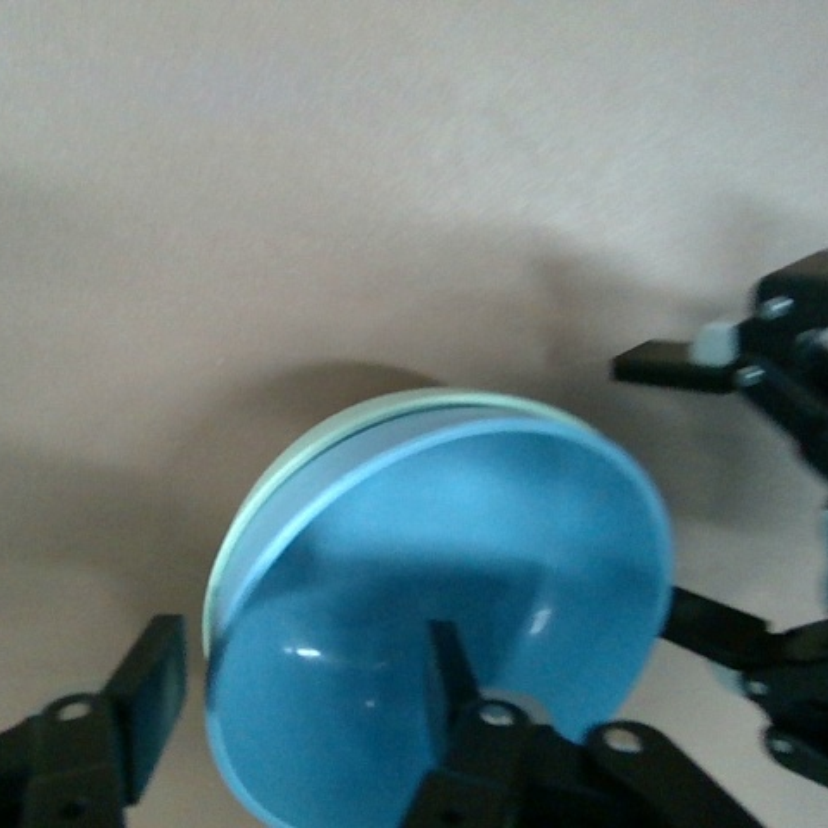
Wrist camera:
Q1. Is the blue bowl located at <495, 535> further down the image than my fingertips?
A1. no

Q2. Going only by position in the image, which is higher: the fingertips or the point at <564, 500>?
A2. the point at <564, 500>

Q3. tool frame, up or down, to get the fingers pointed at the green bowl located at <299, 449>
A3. up

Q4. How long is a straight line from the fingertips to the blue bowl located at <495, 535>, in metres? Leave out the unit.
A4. 0.073

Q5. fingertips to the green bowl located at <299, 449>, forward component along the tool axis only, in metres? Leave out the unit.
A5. 0.009

